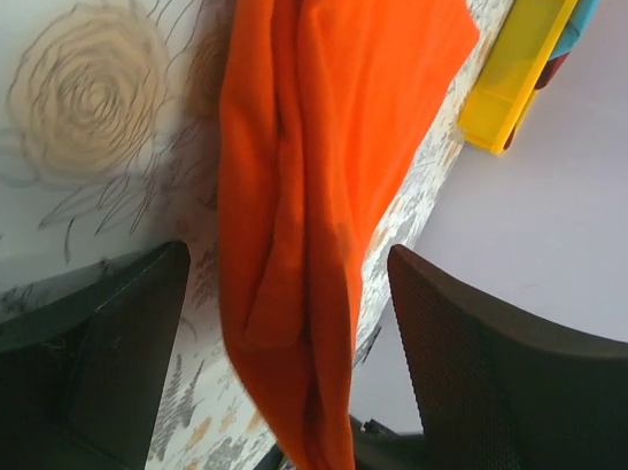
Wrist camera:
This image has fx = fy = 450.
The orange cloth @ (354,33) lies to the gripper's right.
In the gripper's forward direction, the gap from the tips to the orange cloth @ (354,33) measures 1.6in.
